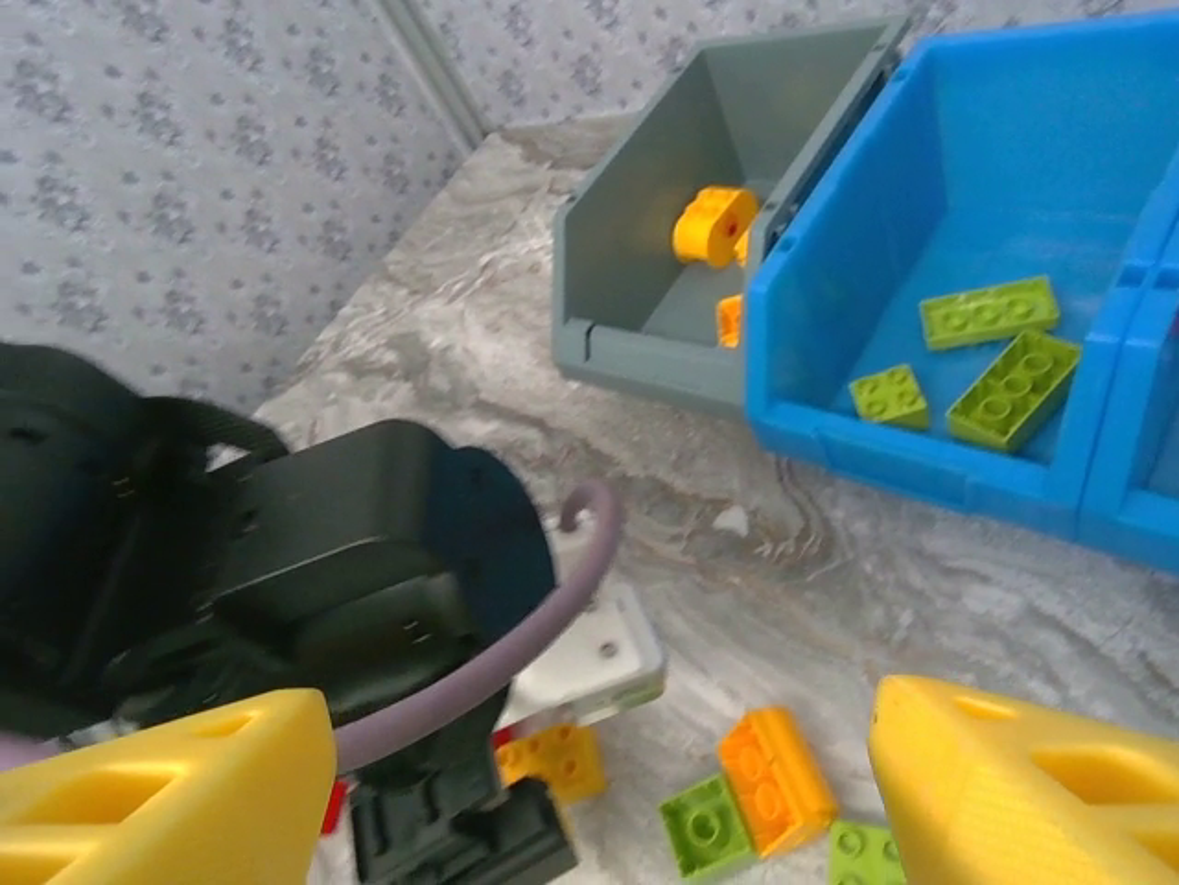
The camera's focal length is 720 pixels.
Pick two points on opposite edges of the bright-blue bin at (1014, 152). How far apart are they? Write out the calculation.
Physical size ≈ 14.9 cm
Edge pixels: (819, 184), (1140, 285)
Apparent size = √((1140 - 819)² + (285 - 184)²) = 337 px
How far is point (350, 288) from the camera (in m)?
0.835
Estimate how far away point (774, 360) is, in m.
0.352
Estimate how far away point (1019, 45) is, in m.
0.366
